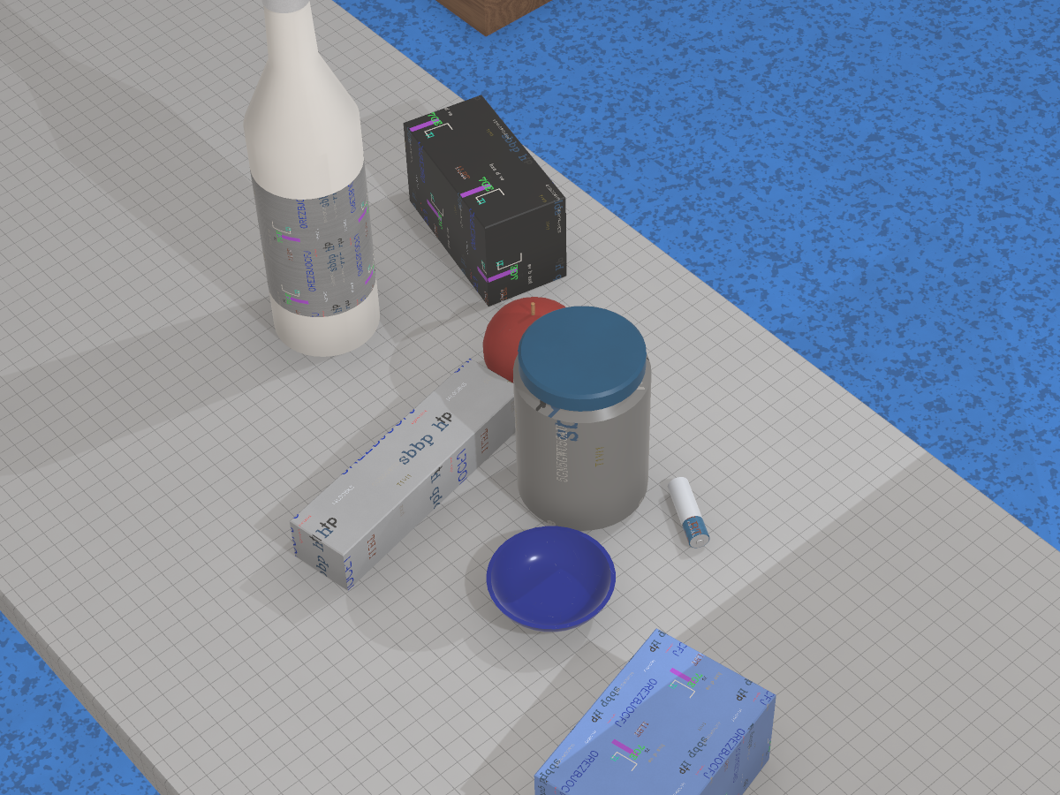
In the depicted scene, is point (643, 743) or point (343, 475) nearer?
point (643, 743)

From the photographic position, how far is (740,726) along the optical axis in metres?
1.24

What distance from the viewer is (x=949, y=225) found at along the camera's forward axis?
2889mm

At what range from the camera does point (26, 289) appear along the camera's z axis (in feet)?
5.20

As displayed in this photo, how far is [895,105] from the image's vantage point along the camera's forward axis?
305.5cm

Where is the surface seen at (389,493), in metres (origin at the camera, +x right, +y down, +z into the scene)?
(-0.091, 0.062, 1.398)

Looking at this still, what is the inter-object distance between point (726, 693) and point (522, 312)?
13.23 inches

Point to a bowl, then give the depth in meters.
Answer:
(550, 579), 1.391 meters

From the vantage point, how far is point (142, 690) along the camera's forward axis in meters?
1.34

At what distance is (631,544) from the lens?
1413mm

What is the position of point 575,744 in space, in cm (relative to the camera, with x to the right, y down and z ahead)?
(2.6, 19.6, 123.0)

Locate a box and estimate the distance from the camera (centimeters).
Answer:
[405,474], 140.8 centimeters

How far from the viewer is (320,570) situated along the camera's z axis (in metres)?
1.40

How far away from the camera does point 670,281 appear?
1.57m

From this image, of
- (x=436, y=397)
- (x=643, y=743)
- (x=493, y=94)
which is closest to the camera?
(x=643, y=743)

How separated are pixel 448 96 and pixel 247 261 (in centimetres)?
23.2

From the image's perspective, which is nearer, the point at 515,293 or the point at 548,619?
the point at 548,619

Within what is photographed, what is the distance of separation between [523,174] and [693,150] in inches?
58.66

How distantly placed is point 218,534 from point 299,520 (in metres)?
0.07
